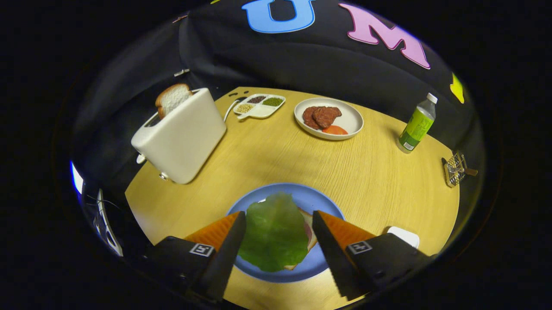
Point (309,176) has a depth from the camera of twenty-eight centimetres.
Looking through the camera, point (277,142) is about thirty-four centimetres away.
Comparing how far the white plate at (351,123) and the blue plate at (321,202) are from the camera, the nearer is the blue plate.
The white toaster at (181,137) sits twenty-three centimetres from the camera.
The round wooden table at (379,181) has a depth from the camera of twenty-five centimetres.
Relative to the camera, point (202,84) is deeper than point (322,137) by thirty-eight centimetres.
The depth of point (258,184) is twenty-eight centimetres.
